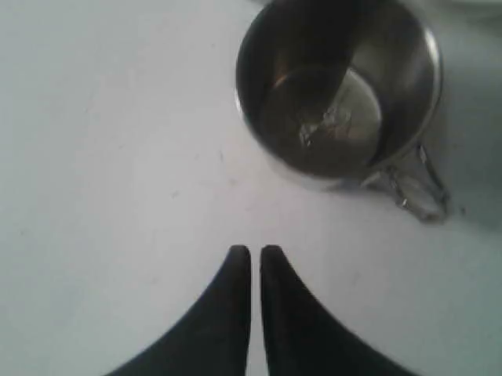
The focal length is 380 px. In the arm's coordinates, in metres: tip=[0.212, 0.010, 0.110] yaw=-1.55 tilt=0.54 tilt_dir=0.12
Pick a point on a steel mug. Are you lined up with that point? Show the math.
Steel mug: at (337, 94)
Going straight down, the gripper lands at: (262, 258)
Gap right in the picture ≈ 0.046 m
Gap up in the picture ≈ 0.099 m
Picture right, in the arm's axes = (cos(yaw), sin(yaw)) = (cos(-1.55), sin(-1.55)) = (0.021, -1.000)
Picture up, in the arm's axes = (-sin(yaw), cos(yaw)) = (1.000, 0.021)
Move = gap right × picture right + gap up × picture up = 0.046 × (0.021, -1.000) + 0.099 × (1.000, 0.021) = (0.100, -0.044) m
Target = tip + move = (0.212, 0.010) + (0.100, -0.044) = (0.312, -0.034) m
Distance to move = √(0.100² + (-0.044)²) = 0.109 m
Lined up (within 0.02 m)? 0.109 ≥ 0.02, so no
